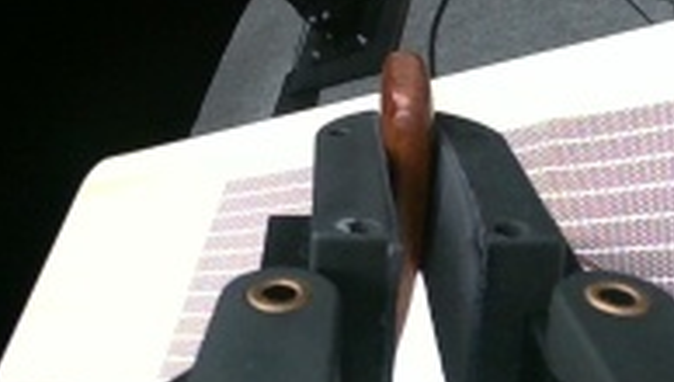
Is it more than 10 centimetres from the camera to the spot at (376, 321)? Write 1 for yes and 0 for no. 0
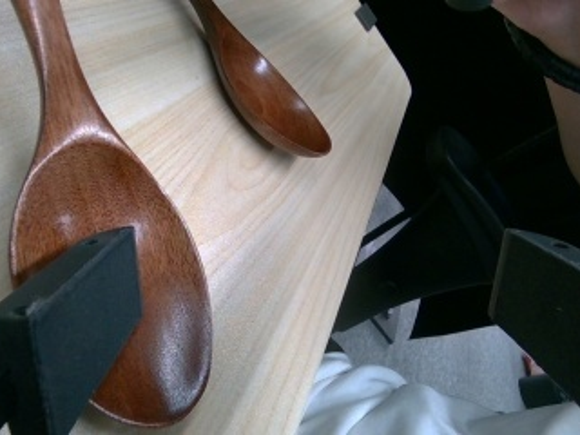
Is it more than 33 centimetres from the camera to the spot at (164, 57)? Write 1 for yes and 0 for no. 0
